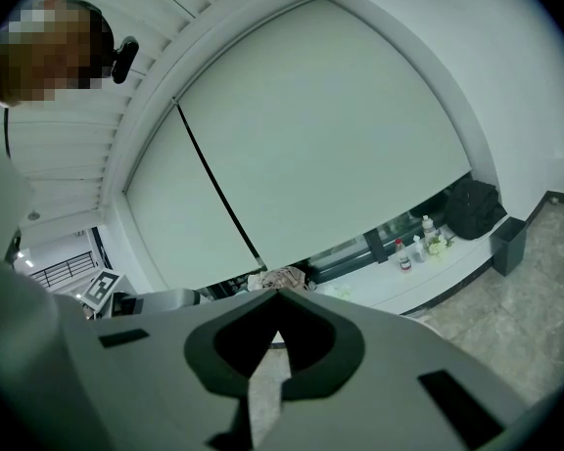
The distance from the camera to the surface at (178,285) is 170.3 centimeters.
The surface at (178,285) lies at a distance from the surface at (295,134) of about 222.8 centimeters.
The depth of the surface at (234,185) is 107.1 centimeters.
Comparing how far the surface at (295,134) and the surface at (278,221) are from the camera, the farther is the surface at (278,221).
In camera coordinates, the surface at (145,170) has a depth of 137.6 centimeters.
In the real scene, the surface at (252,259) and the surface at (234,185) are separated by 61.7 centimeters, point to point.
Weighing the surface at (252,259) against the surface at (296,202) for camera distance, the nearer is the surface at (296,202).
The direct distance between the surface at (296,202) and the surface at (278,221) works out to 18.7 centimeters.
